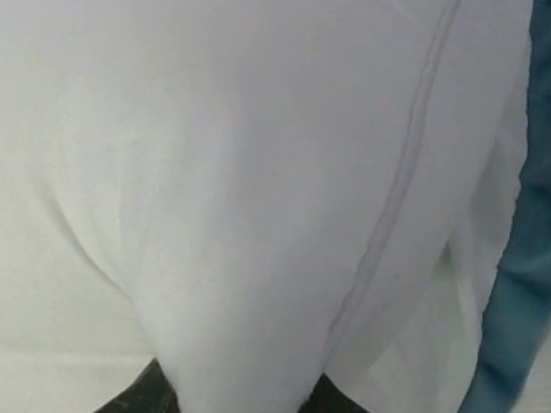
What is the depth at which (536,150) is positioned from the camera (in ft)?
1.138

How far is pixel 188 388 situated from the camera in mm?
100

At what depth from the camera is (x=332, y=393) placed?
100 mm

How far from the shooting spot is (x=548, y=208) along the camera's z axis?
13.38 inches

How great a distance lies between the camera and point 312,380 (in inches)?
4.15

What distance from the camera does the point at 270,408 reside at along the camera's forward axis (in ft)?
0.316

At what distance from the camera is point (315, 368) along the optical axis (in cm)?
11.0
